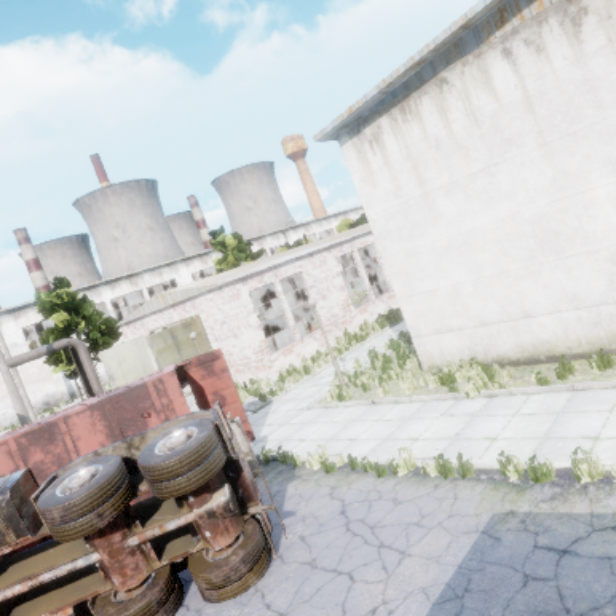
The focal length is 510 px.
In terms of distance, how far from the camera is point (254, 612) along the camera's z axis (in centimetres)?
825

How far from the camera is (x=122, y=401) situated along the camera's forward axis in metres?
14.3

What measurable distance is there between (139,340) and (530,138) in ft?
80.5

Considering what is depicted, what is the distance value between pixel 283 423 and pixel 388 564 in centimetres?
935

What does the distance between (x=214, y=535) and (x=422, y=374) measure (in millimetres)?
8008

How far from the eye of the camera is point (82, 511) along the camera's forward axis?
322 inches

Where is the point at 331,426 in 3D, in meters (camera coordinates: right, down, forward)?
(0.72, 3.31, 14.86)

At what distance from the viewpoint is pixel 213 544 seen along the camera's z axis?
9143 mm

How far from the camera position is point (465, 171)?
12713mm

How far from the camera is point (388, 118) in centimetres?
1375

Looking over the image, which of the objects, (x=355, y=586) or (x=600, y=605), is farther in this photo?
(x=355, y=586)

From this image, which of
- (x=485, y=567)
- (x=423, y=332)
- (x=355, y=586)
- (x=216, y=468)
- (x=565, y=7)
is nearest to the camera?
(x=485, y=567)

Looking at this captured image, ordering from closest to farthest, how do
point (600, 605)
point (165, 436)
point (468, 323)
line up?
point (600, 605)
point (165, 436)
point (468, 323)

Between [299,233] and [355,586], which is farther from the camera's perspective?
[299,233]

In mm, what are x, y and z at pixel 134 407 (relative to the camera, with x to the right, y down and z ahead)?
(-4552, 2582, 14413)

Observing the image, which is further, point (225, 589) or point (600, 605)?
point (225, 589)

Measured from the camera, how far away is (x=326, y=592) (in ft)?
26.1

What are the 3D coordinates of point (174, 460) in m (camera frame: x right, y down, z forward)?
(-1.97, 2.25, 8.16)

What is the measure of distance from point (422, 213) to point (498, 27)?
5.01 metres

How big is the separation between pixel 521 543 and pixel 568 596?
1.16m

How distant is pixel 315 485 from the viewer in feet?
38.1

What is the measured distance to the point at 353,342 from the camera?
81.6 feet

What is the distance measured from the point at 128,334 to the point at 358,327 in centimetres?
1426
